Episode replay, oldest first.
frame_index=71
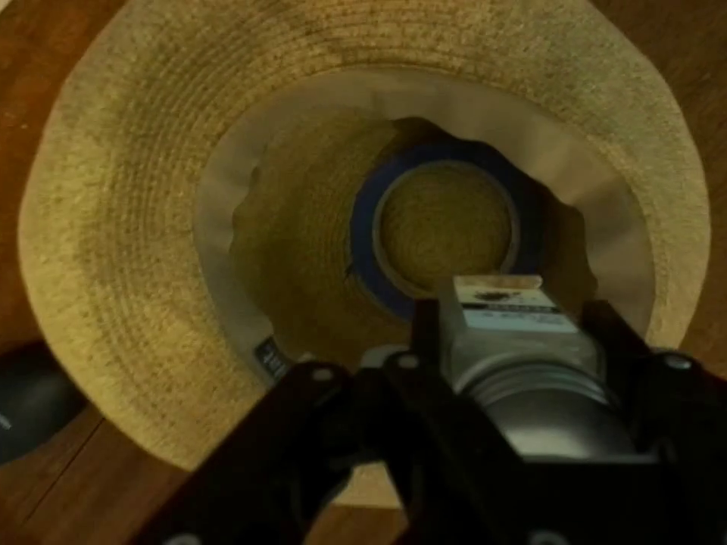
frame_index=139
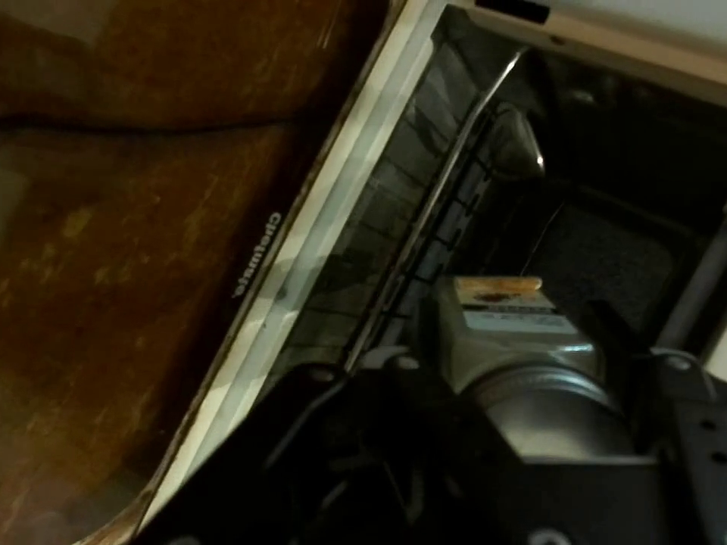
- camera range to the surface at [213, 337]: 277mm.
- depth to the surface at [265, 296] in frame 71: 285mm.
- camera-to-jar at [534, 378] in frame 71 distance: 127mm.
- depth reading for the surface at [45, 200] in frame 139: 185mm.
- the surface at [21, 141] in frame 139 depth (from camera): 171mm.
